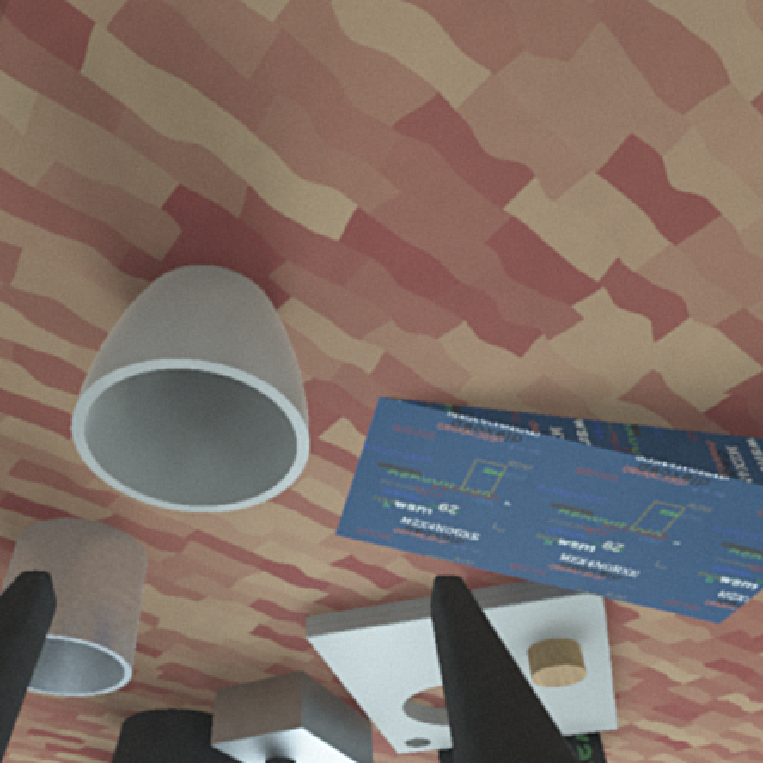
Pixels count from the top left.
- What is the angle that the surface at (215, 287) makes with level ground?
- 74 degrees.
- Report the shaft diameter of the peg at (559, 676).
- 2.1 cm.
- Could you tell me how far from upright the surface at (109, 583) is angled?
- 1 degree.
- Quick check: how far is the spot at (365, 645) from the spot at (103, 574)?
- 11.4 cm.
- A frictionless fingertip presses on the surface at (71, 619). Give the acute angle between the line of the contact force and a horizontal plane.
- 1 degree.
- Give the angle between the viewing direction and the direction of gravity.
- 45 degrees.
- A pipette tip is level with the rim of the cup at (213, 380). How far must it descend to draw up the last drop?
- 3.6 cm.
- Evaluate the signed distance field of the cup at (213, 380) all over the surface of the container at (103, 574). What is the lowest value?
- 7.3 cm.
